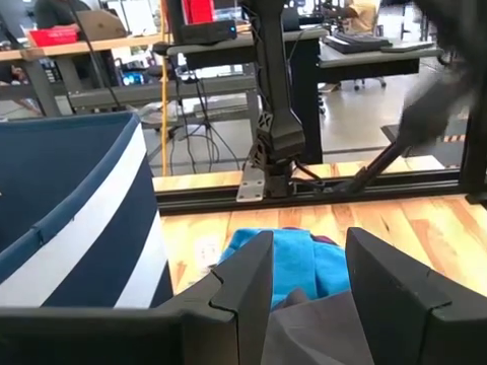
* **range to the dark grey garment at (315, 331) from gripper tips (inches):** 8
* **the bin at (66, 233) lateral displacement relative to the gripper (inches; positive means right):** -5
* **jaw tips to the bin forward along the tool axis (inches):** 2
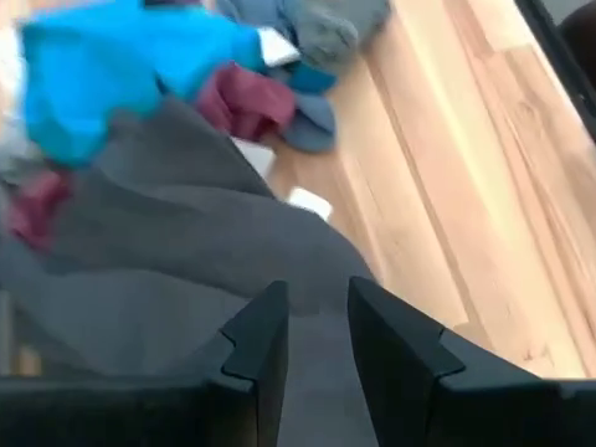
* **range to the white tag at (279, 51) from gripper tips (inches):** 11
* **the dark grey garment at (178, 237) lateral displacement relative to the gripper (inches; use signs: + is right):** -3
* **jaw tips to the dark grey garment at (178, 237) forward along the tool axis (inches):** 6
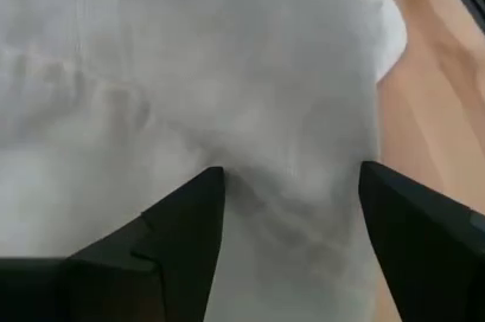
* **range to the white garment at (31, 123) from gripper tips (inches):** 6
